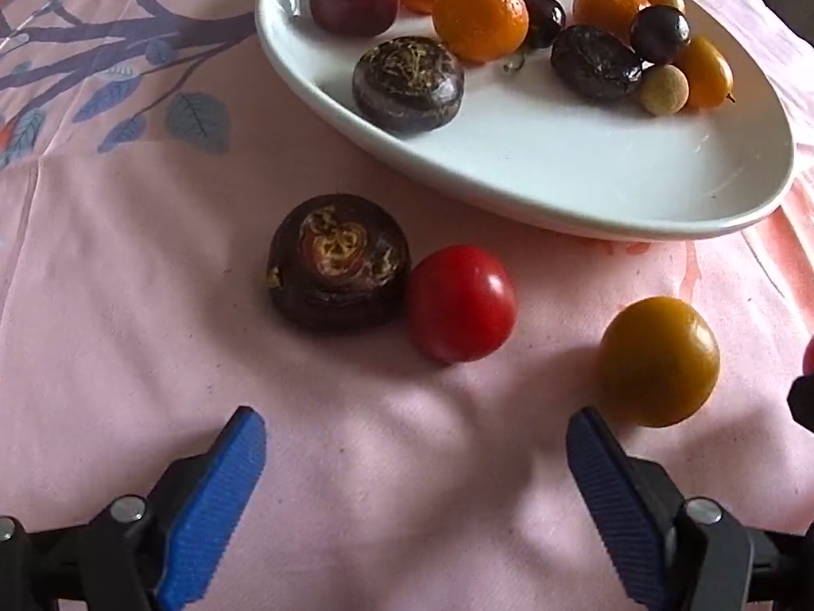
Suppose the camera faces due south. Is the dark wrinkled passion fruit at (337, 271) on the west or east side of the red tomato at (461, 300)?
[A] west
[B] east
[B]

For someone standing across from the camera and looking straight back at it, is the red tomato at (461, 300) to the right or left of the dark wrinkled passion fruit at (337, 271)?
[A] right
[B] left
[B]

